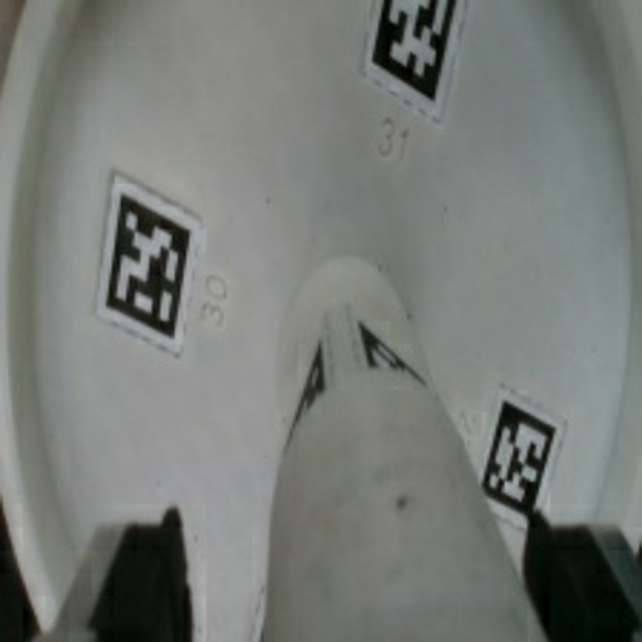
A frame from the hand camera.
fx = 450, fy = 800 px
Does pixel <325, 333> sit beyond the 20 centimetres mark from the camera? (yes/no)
no
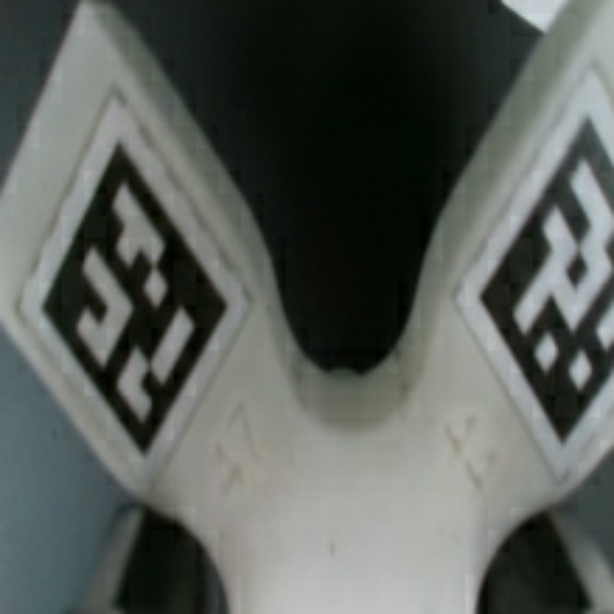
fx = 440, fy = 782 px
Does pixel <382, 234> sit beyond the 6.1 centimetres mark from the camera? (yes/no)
yes
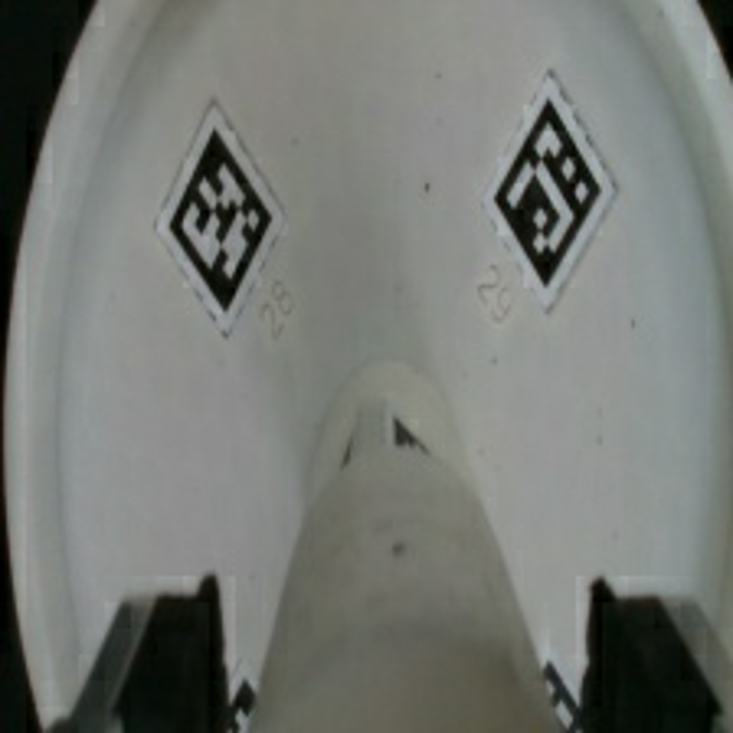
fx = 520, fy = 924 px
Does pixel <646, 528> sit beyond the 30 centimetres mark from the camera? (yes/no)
no
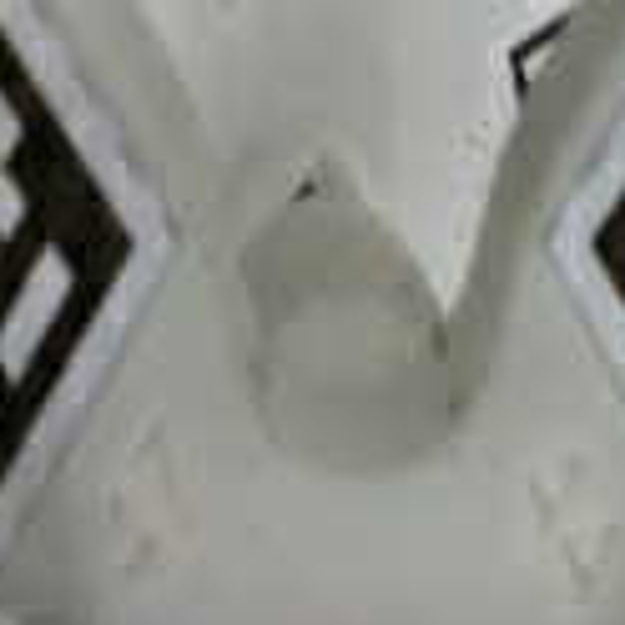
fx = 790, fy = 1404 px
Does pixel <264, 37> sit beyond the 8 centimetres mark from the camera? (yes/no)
yes
